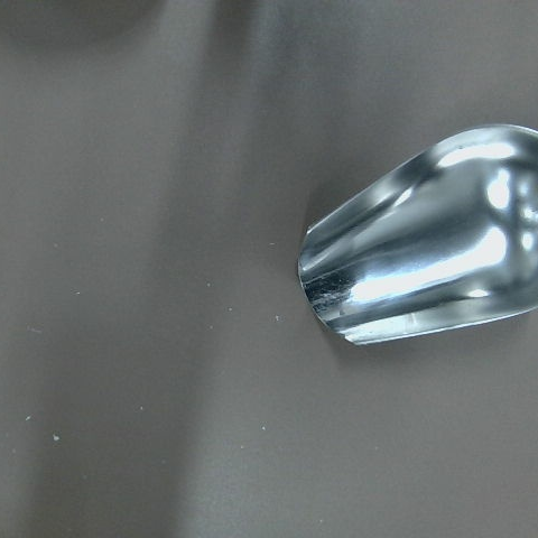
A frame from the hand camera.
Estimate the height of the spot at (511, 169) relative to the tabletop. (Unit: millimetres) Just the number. 47
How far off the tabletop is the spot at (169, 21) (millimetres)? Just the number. 0
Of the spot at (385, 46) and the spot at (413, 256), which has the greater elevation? spot at (413, 256)
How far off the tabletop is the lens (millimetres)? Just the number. 295
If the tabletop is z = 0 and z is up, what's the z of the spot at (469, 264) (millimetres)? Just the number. 34
